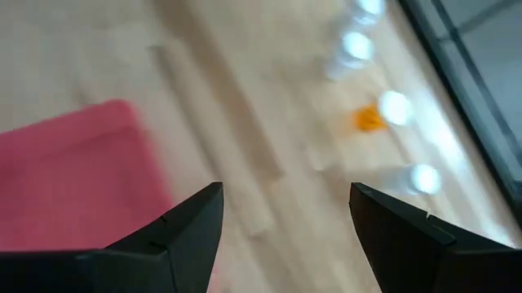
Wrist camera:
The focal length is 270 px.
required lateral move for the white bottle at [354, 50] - Right.
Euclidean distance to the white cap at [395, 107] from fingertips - 0.297 meters.
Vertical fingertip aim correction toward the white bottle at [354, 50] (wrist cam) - Up.
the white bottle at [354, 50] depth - 0.339 meters.
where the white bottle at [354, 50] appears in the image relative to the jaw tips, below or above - Above.
